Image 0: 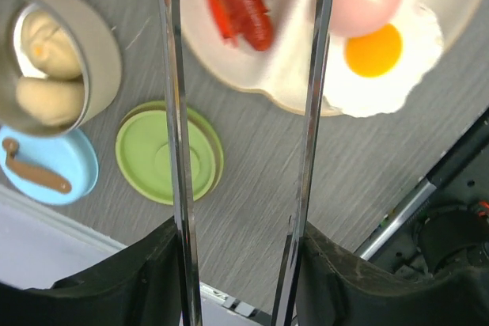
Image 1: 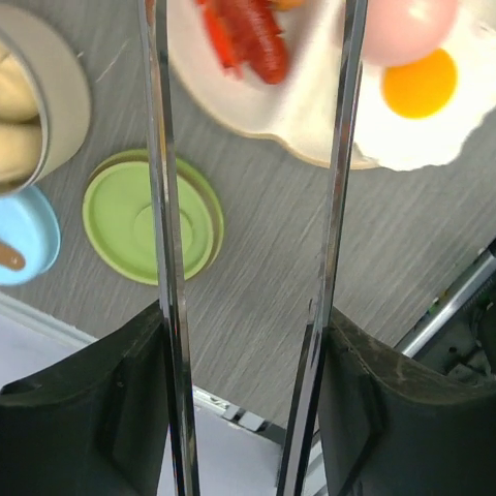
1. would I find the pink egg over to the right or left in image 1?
right
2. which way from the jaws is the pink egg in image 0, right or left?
right
